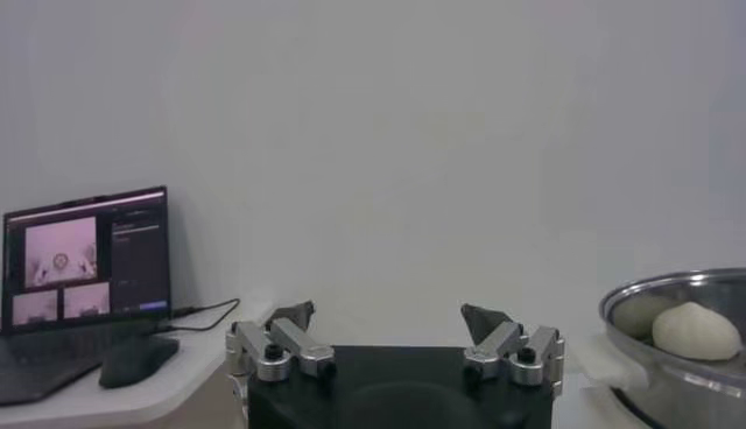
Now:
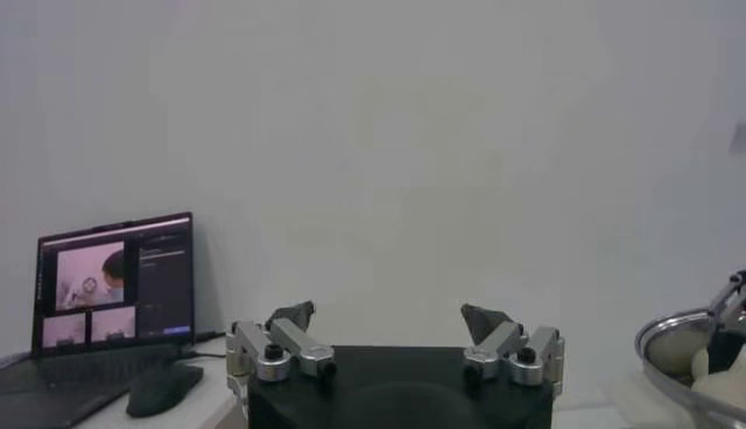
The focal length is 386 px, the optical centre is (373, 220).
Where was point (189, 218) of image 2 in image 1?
[163, 192]
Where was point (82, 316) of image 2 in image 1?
[53, 293]
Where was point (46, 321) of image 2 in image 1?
[15, 298]
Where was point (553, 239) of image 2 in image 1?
[527, 212]
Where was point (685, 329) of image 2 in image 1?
[647, 294]
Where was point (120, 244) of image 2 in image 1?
[92, 219]
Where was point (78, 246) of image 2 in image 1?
[47, 222]
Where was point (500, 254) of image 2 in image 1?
[476, 227]
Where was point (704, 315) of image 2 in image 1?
[665, 281]
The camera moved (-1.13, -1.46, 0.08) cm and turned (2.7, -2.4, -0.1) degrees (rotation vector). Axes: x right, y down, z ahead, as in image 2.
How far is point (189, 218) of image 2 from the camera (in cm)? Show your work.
Match in image 1: (163, 192)
Lens distortion: small
With the camera's turn undone = (163, 192) rotated by (-2.7, 2.4, 0.1) degrees = (184, 210)
Disparity in y = 210 - 218 = -8 px, too small to triangulate
Depth by eye: about 73.7 cm
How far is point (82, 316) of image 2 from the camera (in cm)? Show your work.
Match in image 1: (53, 293)
Lens distortion: small
With the camera's turn undone = (53, 293) rotated by (-2.7, 2.4, 0.1) degrees = (76, 309)
Disparity in y = 309 - 316 = -7 px, too small to triangulate
Depth by eye: about 73.6 cm
